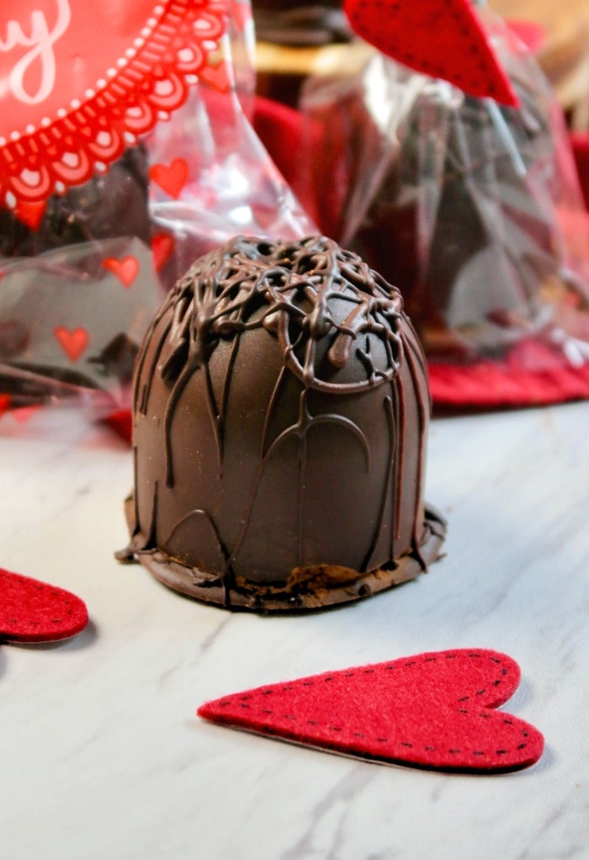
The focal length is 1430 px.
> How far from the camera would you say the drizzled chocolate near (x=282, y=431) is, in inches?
7.9 in
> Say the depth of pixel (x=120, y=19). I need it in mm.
241 mm
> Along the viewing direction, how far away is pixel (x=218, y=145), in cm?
26.4 cm
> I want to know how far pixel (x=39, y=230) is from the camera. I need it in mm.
257 mm
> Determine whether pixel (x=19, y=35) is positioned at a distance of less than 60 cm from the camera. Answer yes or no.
Yes
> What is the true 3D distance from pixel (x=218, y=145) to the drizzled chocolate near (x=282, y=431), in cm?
8.2 cm
